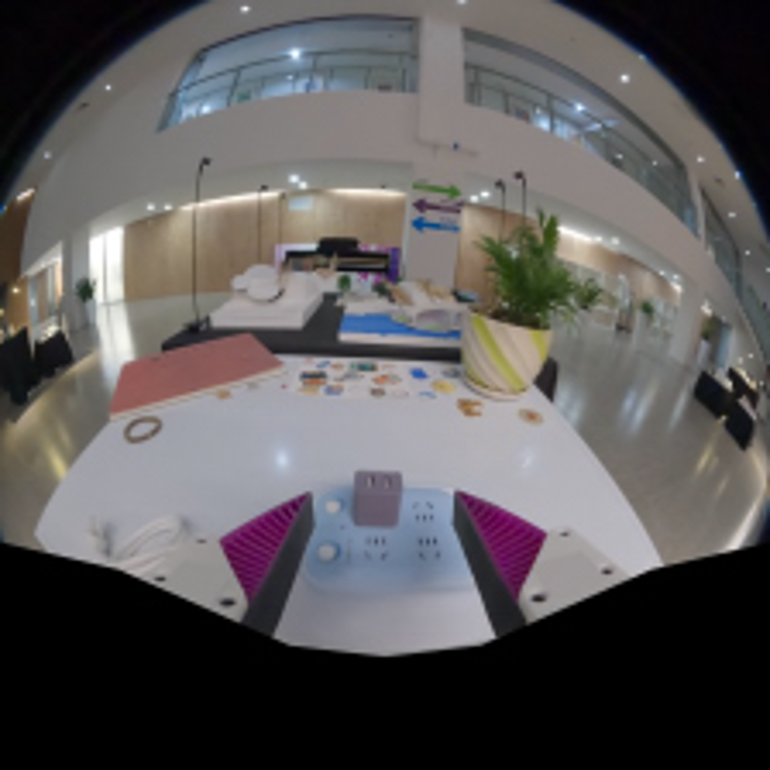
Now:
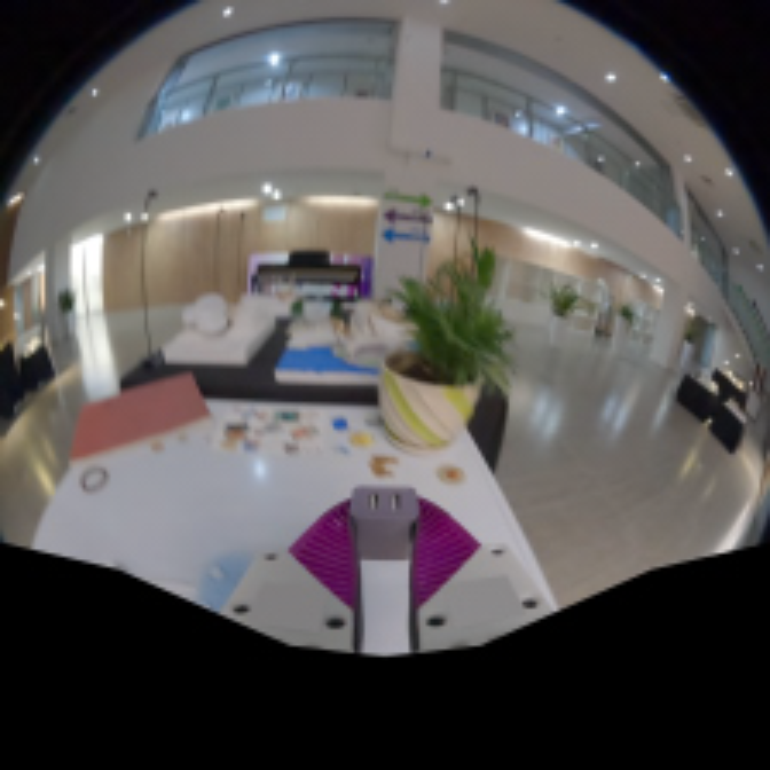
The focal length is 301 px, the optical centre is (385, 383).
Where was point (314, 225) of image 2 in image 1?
[341, 215]
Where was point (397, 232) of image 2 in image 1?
[426, 221]
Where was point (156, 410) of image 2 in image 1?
[216, 362]
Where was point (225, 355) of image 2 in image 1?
[279, 320]
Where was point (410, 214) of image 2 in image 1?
[439, 204]
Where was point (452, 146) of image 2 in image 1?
[478, 139]
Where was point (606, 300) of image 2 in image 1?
[627, 296]
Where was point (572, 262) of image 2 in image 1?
[593, 257]
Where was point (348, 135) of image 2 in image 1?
[377, 127]
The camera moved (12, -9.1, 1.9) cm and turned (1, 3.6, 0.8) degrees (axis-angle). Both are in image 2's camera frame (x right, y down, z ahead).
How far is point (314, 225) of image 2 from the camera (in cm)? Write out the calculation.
Same point in image 1: (341, 215)
Lens distortion: too large to triangulate
Depth by eye ≈ 478.5 cm
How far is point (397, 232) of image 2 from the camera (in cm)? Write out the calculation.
Same point in image 1: (426, 221)
Lens distortion: too large to triangulate
Depth by eye ≈ 321.3 cm
